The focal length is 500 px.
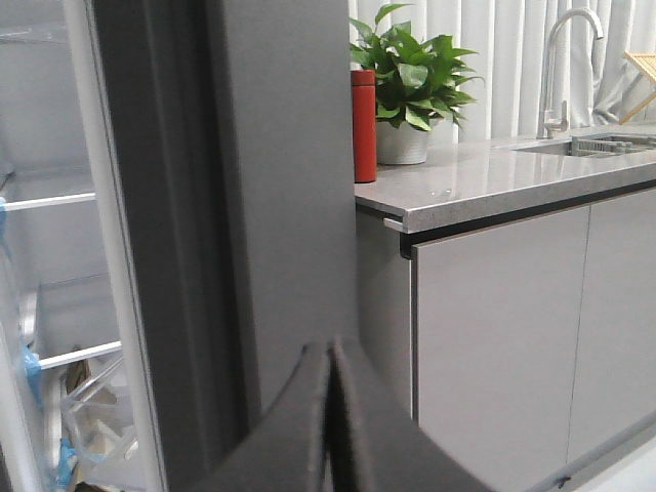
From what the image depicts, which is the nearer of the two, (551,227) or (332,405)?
(332,405)

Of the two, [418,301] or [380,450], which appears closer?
[380,450]

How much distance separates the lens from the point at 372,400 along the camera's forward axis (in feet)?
0.281

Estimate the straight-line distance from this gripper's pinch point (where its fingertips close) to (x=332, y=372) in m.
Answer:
0.022

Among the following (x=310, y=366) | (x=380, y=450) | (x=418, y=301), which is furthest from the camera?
(x=418, y=301)

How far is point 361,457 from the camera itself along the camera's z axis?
7.0 cm

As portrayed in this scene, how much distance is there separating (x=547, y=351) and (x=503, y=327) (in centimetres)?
19.5

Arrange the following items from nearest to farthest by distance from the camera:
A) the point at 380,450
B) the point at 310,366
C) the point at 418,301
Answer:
the point at 380,450
the point at 310,366
the point at 418,301

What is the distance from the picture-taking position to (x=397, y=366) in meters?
1.015

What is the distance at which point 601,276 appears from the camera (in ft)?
4.130

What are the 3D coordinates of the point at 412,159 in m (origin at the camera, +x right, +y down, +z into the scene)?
(0.221, -0.209, 1.378)

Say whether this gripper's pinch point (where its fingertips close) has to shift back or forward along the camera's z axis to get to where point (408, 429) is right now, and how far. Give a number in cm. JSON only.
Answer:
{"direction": "back", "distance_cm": 3.9}

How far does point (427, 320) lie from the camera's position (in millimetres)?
973

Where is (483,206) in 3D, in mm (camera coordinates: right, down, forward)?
(285, -54, 949)

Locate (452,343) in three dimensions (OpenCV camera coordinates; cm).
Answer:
(24.6, 22.1, 102.6)

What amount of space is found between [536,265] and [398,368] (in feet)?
1.286

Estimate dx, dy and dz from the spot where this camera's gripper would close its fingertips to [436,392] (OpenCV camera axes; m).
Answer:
(0.212, 0.288, 0.912)

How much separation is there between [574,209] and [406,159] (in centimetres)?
44.1

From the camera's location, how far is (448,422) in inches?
42.18

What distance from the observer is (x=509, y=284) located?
1.084 metres

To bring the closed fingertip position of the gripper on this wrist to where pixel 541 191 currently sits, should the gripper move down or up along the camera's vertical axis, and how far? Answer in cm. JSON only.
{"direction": "up", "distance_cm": 12.1}

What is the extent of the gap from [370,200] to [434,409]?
1.490 feet

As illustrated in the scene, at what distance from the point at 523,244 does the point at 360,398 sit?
107.2 centimetres

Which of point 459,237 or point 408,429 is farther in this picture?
point 459,237

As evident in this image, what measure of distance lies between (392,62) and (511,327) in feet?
2.130

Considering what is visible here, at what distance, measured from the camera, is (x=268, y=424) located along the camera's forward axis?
0.259 ft

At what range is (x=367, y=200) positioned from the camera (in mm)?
960
